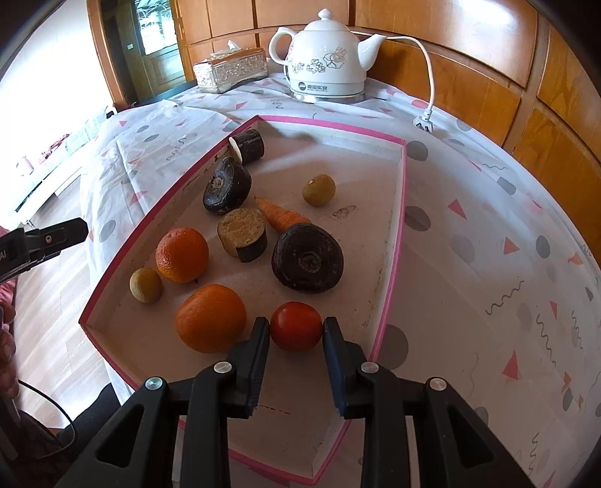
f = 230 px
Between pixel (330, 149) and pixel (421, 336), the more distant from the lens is pixel (330, 149).
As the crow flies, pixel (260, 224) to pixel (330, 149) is 14.8 cm.
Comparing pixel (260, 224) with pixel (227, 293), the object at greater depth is pixel (260, 224).
